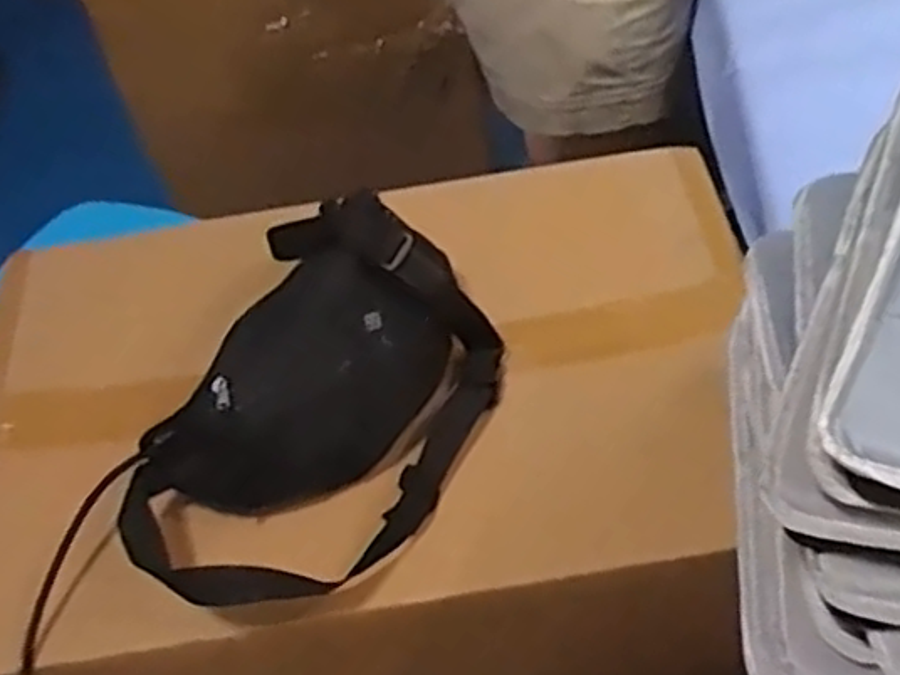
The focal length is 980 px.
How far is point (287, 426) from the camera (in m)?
0.58
